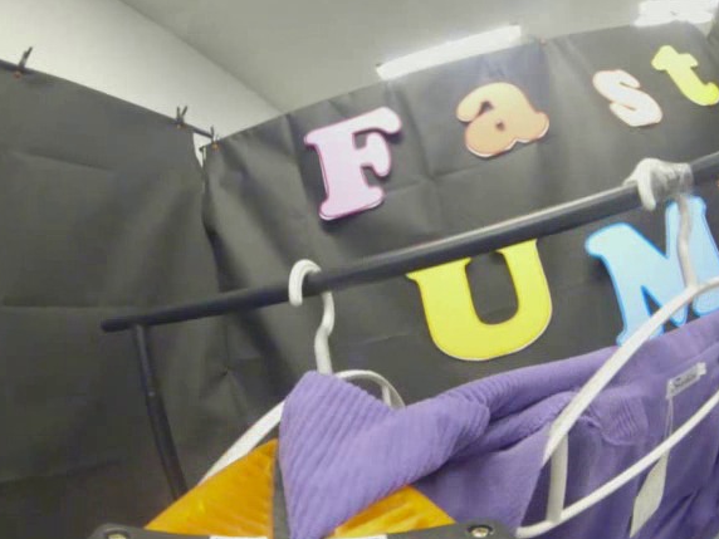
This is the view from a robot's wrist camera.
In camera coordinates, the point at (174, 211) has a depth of 1089 mm.
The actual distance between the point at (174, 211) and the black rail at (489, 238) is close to 1076 mm.
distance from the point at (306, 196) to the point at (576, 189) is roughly 740 mm
